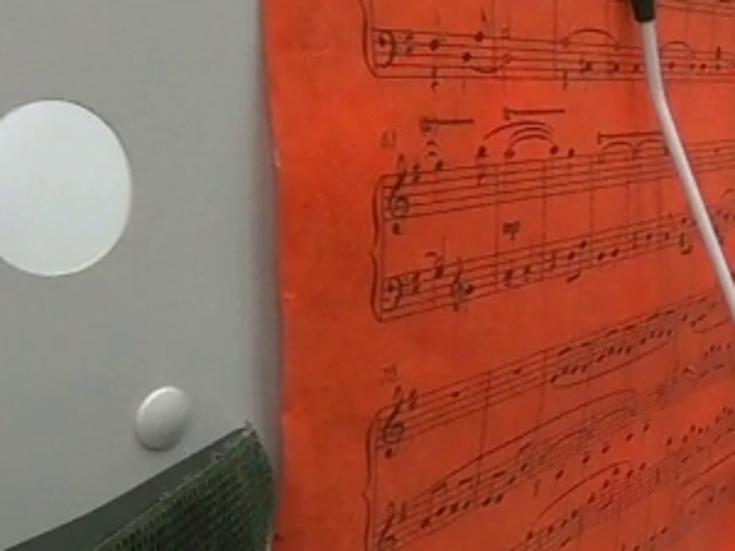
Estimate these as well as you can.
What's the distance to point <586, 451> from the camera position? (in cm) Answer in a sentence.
Relative to the camera, point <586, 451> sits at a depth of 22.3 cm.
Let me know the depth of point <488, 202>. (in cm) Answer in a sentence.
The camera depth at point <488, 202> is 18.4 cm.
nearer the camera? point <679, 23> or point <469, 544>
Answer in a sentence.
Between point <679, 23> and point <469, 544>, the one more in the foreground is point <469, 544>.
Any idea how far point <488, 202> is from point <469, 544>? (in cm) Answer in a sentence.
The distance of point <488, 202> from point <469, 544> is about 6.4 cm.
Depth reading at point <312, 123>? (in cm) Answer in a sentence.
The camera is separated from point <312, 123> by 15.3 cm.
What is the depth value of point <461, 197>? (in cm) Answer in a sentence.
The distance from the camera to point <461, 197> is 17.8 cm.
